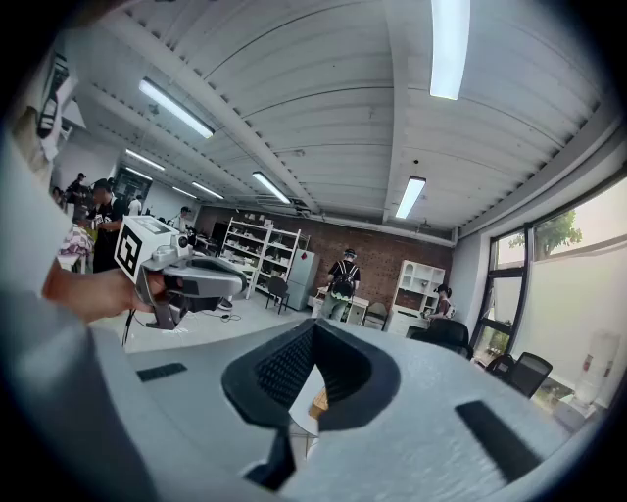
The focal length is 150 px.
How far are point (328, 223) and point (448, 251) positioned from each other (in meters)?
2.59

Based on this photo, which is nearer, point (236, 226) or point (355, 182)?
point (355, 182)

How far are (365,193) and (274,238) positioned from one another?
2000 millimetres

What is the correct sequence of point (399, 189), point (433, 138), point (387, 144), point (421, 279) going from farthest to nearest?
point (421, 279)
point (399, 189)
point (387, 144)
point (433, 138)

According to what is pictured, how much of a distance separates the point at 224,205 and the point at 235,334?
3.64 m

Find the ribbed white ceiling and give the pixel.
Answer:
[322, 107]

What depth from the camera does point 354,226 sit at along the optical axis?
9.858 feet

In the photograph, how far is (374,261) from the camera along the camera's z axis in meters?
2.80

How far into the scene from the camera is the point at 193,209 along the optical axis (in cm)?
364.2

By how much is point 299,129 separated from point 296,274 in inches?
87.59

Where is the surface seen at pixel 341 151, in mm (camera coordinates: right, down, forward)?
(321, -1153, 1582)

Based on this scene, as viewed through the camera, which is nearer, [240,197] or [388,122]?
[388,122]

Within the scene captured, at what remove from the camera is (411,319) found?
2007mm

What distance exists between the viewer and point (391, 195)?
196.8cm

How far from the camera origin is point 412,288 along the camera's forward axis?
2.50m

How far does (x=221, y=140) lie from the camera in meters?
1.69

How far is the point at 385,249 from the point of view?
9.156 ft

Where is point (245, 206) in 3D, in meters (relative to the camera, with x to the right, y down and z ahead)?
(-1.841, -1.085, 3.640)
